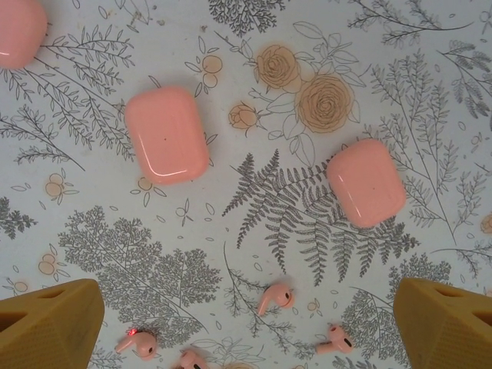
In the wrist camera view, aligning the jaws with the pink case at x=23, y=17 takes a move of 12.2 cm left and 8.1 cm up.
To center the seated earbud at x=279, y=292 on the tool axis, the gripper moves 2.4 cm right and 10.3 cm down.
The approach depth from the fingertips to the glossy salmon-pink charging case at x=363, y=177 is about 11.4 cm.
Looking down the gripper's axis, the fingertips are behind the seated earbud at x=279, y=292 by 10.0 cm.
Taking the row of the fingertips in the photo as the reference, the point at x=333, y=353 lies below it.
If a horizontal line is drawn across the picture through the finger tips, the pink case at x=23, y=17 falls above it.
